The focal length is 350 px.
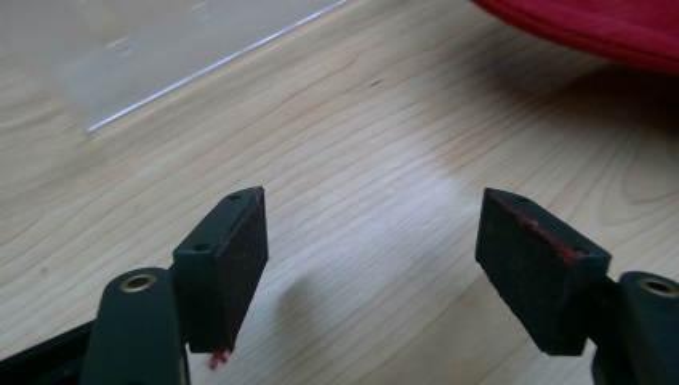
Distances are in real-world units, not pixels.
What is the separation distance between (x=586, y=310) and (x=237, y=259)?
7.5 centimetres

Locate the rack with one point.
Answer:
[160,48]

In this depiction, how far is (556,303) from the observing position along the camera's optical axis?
0.07 metres

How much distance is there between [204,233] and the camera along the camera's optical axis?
74 mm

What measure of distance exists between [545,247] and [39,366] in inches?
3.94

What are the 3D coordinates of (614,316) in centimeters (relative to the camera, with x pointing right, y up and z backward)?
(5.2, -2.3, -6.5)

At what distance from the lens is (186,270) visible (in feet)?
0.22

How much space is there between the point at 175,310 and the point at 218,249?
0.044 feet

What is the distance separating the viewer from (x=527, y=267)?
8.3 cm

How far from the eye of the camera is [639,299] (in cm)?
6.2

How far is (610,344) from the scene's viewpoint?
0.07m

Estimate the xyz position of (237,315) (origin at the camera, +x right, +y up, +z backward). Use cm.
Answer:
(-2.3, -2.8, -8.0)

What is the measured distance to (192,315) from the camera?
0.07m

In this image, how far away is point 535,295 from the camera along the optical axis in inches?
3.19

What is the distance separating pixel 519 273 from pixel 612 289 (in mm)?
21
